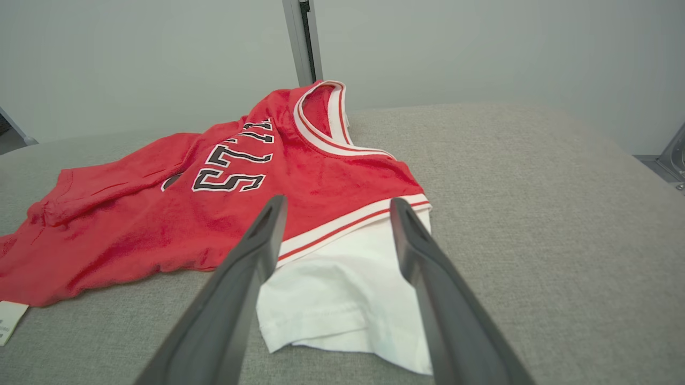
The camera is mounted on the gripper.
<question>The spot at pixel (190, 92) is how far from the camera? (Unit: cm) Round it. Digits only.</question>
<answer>70</answer>
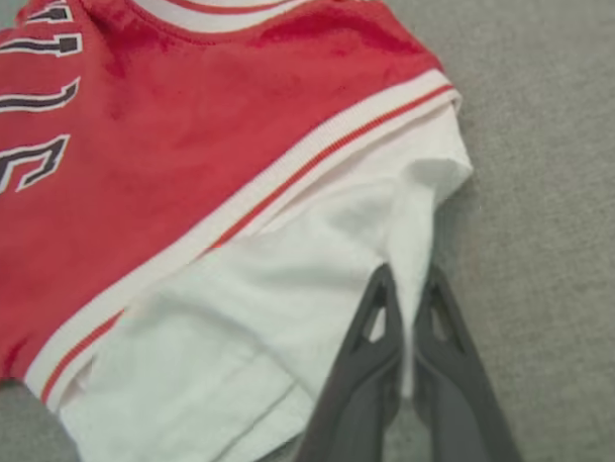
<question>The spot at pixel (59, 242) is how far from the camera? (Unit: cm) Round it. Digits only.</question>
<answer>19</answer>
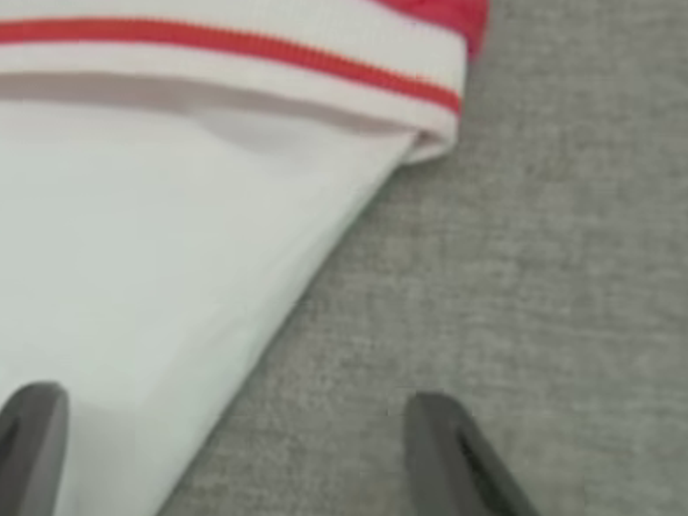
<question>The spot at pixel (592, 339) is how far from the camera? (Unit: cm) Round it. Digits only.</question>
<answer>11</answer>
